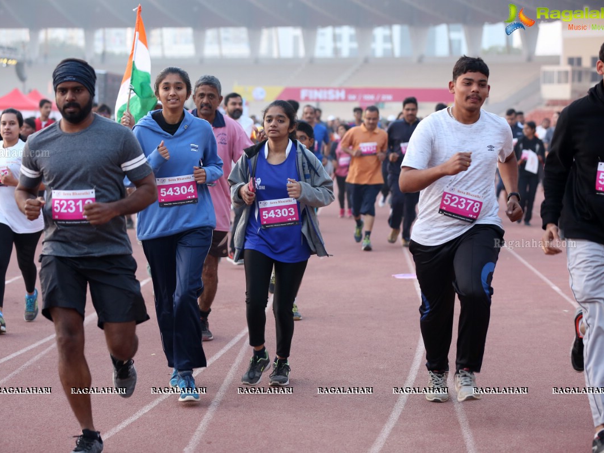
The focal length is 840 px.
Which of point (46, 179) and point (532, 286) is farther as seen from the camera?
point (532, 286)

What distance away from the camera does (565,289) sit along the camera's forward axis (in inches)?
381

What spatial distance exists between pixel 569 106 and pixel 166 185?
2491 millimetres

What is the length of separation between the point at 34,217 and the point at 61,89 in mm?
664

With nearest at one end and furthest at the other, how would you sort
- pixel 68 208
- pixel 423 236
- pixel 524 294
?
1. pixel 68 208
2. pixel 423 236
3. pixel 524 294

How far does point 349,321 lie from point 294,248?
2509mm

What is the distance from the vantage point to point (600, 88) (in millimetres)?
4410

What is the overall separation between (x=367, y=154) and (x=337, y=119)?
24.9 meters

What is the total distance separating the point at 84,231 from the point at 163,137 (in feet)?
4.43

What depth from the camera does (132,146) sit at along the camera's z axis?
4.39 metres

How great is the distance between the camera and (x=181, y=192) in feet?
17.7

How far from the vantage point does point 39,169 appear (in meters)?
4.38

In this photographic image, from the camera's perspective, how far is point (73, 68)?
169 inches

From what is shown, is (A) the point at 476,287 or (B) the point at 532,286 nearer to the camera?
(A) the point at 476,287

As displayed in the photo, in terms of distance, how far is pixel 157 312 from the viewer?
553cm

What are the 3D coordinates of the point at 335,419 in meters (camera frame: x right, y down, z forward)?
(0.20, 1.14, 4.95)

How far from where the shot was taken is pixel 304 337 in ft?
23.5

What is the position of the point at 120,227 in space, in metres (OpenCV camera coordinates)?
(-0.96, 0.01, 4.43)

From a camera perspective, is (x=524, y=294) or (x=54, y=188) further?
(x=524, y=294)

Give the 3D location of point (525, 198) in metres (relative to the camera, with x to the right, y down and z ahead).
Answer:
(4.46, -0.56, 16.76)

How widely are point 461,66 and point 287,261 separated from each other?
1640 millimetres

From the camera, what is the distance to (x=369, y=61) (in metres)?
67.8

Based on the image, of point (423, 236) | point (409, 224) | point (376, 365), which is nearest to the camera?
point (423, 236)
